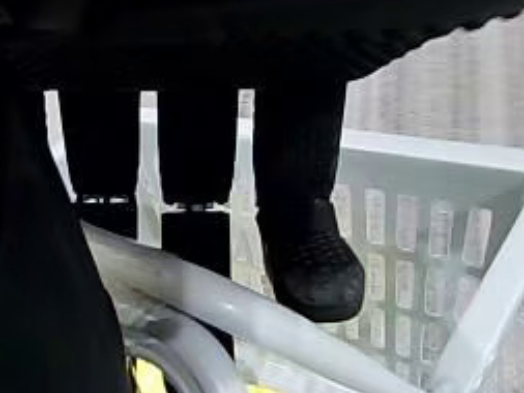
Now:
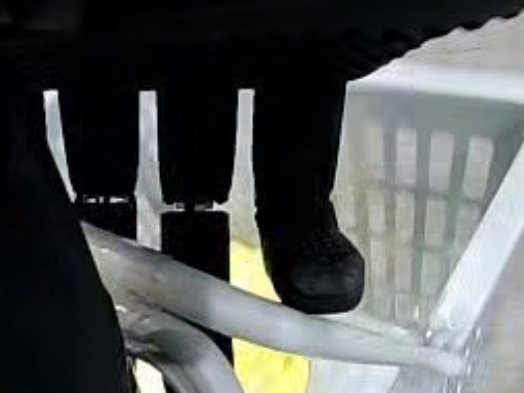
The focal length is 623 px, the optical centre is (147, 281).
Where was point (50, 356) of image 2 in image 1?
on the gripper
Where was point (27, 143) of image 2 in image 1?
on the gripper
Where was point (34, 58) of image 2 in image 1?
on the gripper
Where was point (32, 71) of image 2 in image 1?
on the gripper
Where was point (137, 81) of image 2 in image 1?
on the gripper
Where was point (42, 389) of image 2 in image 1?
on the gripper
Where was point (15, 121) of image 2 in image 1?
on the gripper
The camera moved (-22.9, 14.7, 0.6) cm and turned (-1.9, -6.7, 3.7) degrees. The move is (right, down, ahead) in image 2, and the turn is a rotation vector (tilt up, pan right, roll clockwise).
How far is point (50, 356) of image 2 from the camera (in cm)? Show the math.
Match in image 1: it moves with the camera, so can't triangulate
Estimated depth ≈ 6.6 cm
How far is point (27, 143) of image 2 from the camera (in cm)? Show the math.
Match in image 1: it moves with the camera, so can't triangulate
Estimated depth ≈ 6.3 cm
